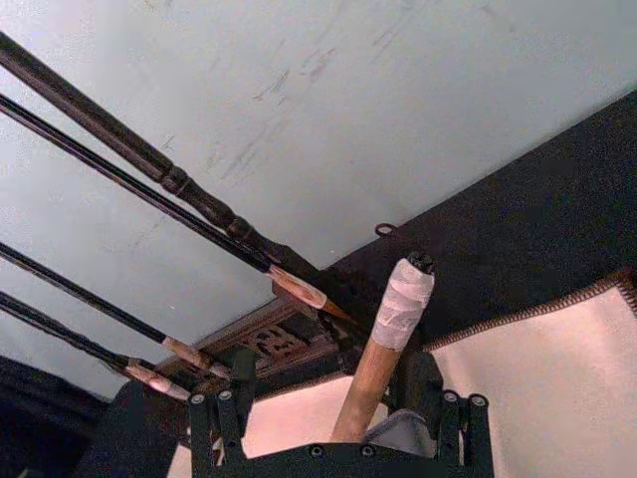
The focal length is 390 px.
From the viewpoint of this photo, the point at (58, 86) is 16.7 cm away.
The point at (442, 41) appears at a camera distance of 27.7 cm.
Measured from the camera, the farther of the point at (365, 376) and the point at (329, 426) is the point at (329, 426).
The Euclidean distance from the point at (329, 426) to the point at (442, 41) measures 30.0 cm.
